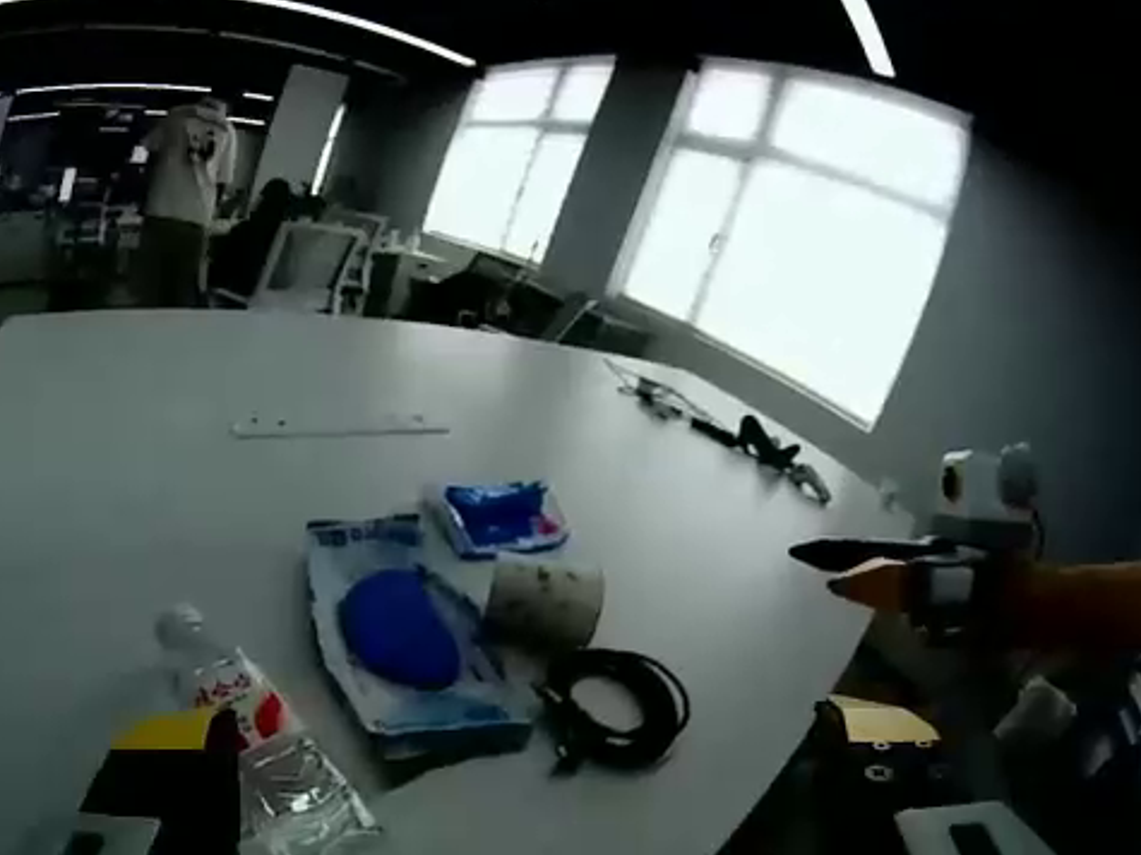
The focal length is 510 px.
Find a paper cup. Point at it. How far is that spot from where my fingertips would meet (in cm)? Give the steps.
Where the fingertips would meet: at (500, 693), depth ≈ 12.4 cm
Paper cup: at (544, 601), depth ≈ 36.1 cm
Ahead = object depth − fingertip depth = 36.1 − 12.4 = 23.7 cm
Right of the fingertips ≈ 2.6 cm
Down from the fingertips ≈ 2.4 cm
Total distance = √(ahead² + right² + down²) = √(23.7² + 2.6² + 2.4²) = 24.0 cm
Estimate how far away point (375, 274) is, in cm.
323.6
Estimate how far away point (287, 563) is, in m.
0.37
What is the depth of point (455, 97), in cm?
365.4
